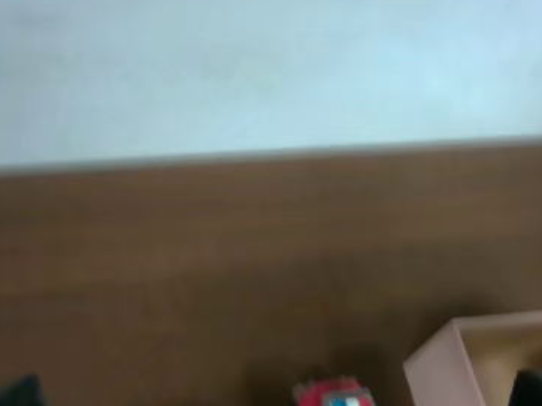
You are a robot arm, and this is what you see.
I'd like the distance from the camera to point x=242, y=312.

45.3 cm

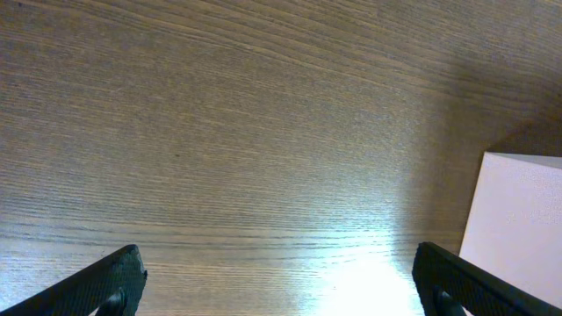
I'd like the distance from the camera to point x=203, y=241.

23.7 cm

